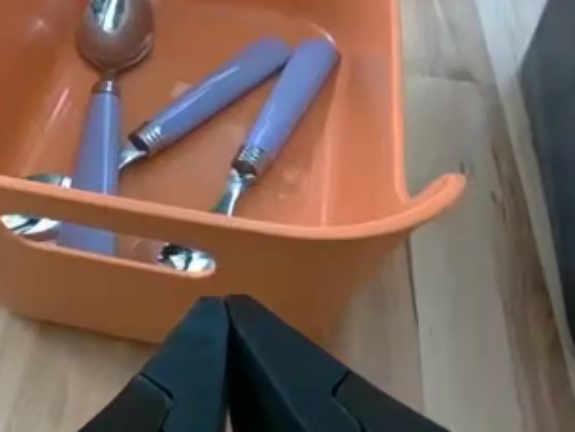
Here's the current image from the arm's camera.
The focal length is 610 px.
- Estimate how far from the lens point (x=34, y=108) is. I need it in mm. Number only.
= 227
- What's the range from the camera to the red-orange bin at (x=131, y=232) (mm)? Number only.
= 120
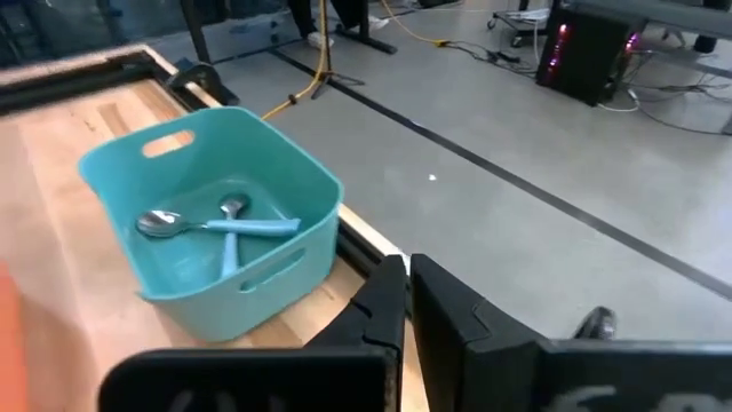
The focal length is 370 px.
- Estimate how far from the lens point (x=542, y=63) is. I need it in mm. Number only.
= 2557
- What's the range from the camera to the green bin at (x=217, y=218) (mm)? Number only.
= 354
